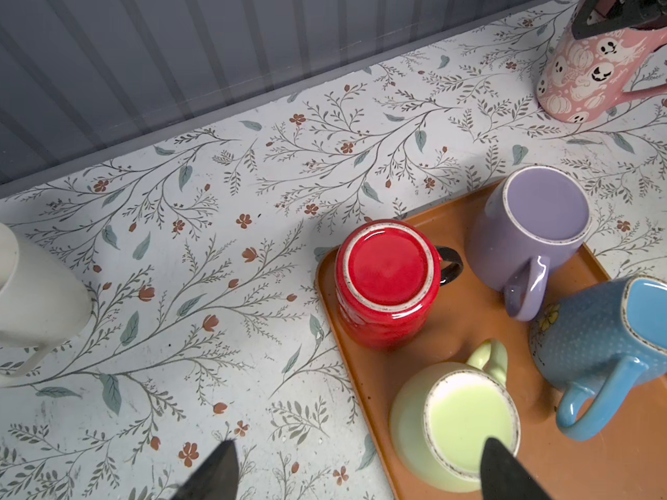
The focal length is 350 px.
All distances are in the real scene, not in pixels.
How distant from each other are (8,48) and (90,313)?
0.806ft

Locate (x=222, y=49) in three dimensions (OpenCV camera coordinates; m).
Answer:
(-0.130, -0.224, 0.434)

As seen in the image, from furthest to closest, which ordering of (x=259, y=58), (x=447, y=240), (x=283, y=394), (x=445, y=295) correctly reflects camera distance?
(x=259, y=58)
(x=447, y=240)
(x=445, y=295)
(x=283, y=394)

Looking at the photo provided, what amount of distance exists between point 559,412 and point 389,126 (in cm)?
33.5

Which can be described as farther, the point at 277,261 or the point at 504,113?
the point at 504,113

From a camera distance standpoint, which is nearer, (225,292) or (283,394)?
(283,394)

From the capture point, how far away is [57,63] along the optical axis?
38.2 centimetres

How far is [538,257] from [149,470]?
35.9cm

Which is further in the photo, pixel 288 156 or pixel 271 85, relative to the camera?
pixel 271 85

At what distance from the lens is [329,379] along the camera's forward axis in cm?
31.6

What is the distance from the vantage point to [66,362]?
1.116 ft

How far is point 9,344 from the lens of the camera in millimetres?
296

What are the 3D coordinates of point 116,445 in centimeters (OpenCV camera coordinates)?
(-18.3, 15.6, 30.7)

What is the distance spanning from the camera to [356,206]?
0.390m

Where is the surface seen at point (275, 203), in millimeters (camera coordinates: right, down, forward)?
(-63, -48, 398)

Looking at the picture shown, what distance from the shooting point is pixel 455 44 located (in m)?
0.490

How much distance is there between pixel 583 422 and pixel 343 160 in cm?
32.7

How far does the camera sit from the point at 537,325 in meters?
0.301

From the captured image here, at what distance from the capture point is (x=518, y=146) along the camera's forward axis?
1.347ft

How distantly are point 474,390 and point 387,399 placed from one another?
0.370 ft

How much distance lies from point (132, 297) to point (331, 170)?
0.795 ft

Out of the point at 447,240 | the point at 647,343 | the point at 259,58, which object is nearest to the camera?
the point at 647,343

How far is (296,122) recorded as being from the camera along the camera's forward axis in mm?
445
